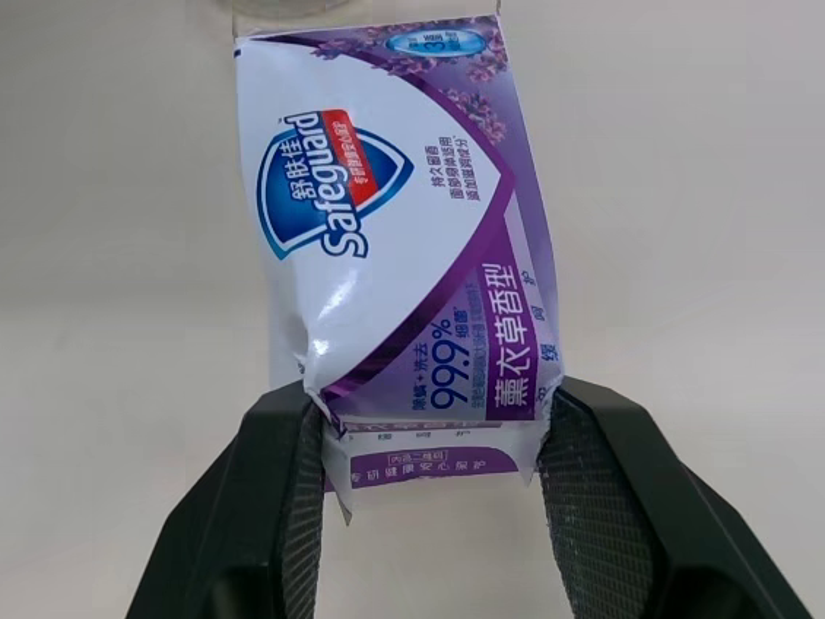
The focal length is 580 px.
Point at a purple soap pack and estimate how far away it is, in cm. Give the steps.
Location: (393, 196)
Opposite edges: (268, 277), (548, 235)
Apparent size = sqrt((548 - 268)^2 + (277 - 235)^2) = 283 px
Real size ≈ 4.5 cm
Depth = focal length * real size / apparent size = 580 * 4.5 / 283 = 9.2 cm
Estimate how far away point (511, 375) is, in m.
0.08
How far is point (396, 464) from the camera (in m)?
0.09
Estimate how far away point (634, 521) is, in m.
0.06
